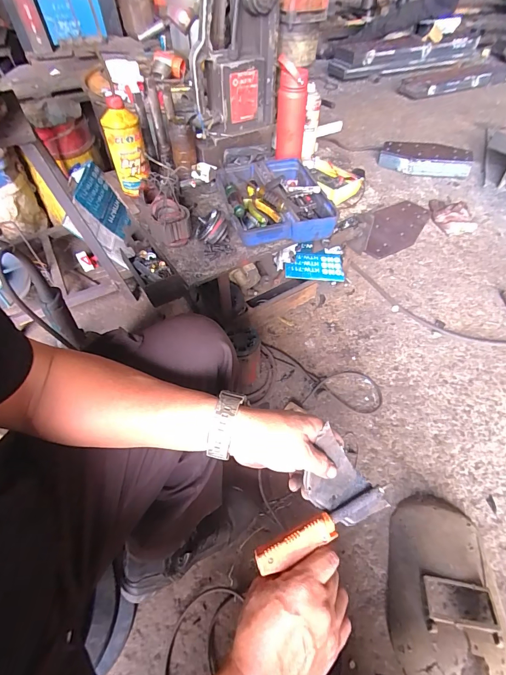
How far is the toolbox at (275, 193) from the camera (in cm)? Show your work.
Opposite edges: (226, 209), (336, 209)
Real span ≈ 27.2 cm
Span in pixels = 336 − 226 = 110 px
Focal length ≈ 340 px
Distance from the camera = focal length × real span / span in pixels = 340 × 27.2 / 110 = 84.1 cm
